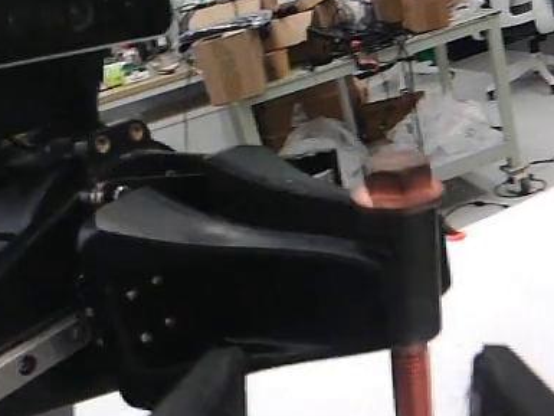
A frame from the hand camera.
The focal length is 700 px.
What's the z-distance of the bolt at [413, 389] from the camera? About 15.1 centimeters.
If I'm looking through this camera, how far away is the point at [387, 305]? 14.6 centimeters.
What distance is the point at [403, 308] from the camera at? About 14.6 centimeters from the camera.
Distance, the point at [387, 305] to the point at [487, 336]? About 47.6 centimeters.
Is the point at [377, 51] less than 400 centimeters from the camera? yes
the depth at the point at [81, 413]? Roughly 68.1 centimeters.
